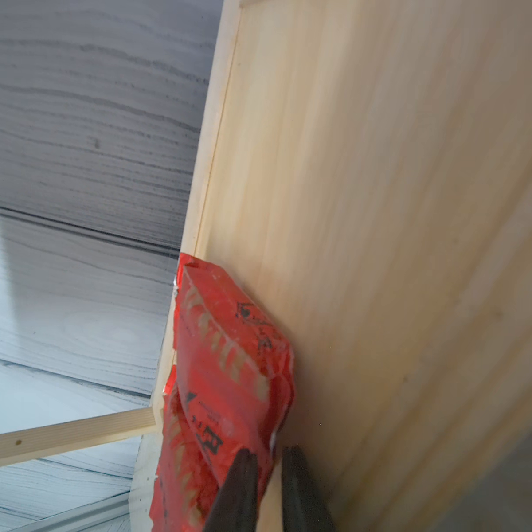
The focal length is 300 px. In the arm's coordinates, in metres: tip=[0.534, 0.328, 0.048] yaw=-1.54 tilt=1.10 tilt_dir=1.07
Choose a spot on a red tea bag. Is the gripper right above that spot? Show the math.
Red tea bag: at (232, 360)
Spot straight below the gripper: (291, 447)
Gap right in the picture ~ -0.004 m
Gap up in the picture ~ 0.028 m
Picture right, in the arm's axes = (cos(yaw), sin(yaw)) = (cos(-1.54), sin(-1.54)) = (0.031, -1.000)
Picture up, in the arm's axes = (-sin(yaw), cos(yaw)) = (1.000, 0.031)
Move = gap right * picture right + gap up * picture up = -0.004 * (0.031, -1.000) + 0.028 * (1.000, 0.031) = (0.028, 0.005) m
Target = tip + move = (0.534, 0.328) + (0.028, 0.005) = (0.562, 0.333) m
Length of the move = sqrt(0.028**2 + 0.005**2) = 0.028 m
Lined up (within 0.02 m)? 0.028 >= 0.02, so no
